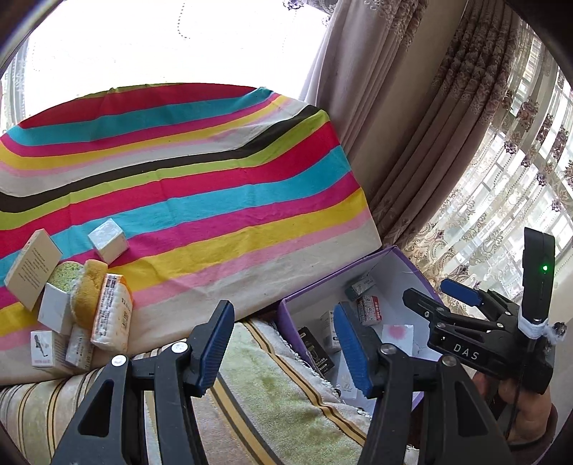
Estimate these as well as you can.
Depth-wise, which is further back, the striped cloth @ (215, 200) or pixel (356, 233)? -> Pixel (356, 233).
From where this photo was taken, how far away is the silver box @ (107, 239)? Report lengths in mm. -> 209 millimeters.
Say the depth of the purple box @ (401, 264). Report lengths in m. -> 0.416 meters.
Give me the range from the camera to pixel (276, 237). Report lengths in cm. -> 34.3 centimeters.
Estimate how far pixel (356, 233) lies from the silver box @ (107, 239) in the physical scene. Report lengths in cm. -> 41.4 centimeters.
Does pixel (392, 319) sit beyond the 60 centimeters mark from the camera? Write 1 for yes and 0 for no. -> 0
